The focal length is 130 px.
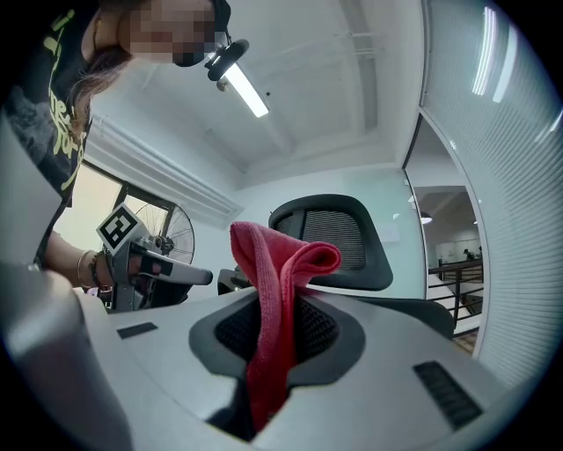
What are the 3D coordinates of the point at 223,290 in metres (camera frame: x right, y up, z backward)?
(-0.168, -0.197, -0.344)

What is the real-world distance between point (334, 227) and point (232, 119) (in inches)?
111.29

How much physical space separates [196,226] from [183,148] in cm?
149.2

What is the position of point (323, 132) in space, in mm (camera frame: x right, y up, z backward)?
(841, 1811, -2305)

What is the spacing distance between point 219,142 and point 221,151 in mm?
201

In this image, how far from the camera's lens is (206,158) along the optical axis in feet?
7.602

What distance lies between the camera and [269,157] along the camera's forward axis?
114.50 inches

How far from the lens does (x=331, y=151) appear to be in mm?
2195

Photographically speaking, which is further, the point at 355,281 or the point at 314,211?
the point at 314,211

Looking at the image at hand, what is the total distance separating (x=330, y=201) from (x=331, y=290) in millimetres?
1526

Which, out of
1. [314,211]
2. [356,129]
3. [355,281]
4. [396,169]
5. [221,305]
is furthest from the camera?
[356,129]

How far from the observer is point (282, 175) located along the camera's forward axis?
2472 mm

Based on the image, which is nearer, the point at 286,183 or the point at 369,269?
the point at 369,269

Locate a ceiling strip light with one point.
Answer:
(246,89)

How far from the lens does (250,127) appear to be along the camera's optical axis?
221.7cm

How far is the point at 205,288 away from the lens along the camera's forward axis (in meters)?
2.314

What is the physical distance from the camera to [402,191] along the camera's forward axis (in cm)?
134.0

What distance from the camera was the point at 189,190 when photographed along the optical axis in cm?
207.4
